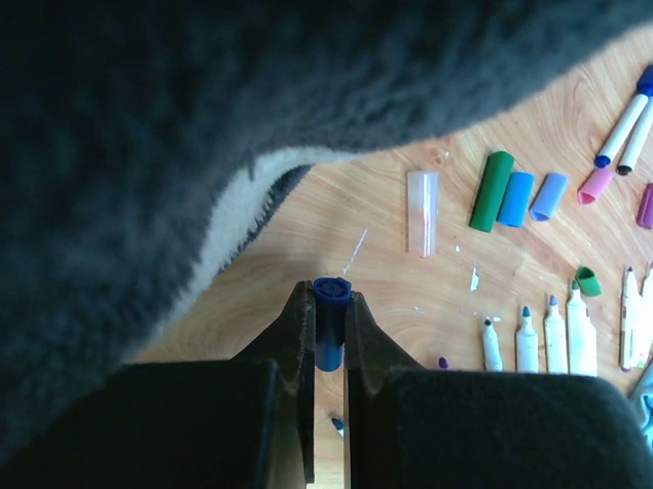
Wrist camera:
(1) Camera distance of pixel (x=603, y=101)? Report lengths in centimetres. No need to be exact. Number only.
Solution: 28
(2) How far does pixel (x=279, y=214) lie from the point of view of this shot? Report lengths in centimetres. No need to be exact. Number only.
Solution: 15
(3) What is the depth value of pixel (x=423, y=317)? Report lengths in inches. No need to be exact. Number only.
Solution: 8
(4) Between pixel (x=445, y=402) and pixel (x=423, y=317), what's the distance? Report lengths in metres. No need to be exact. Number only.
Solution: 0.18
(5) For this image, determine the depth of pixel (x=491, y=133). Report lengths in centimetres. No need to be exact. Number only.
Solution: 21
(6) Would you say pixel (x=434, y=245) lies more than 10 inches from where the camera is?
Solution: no
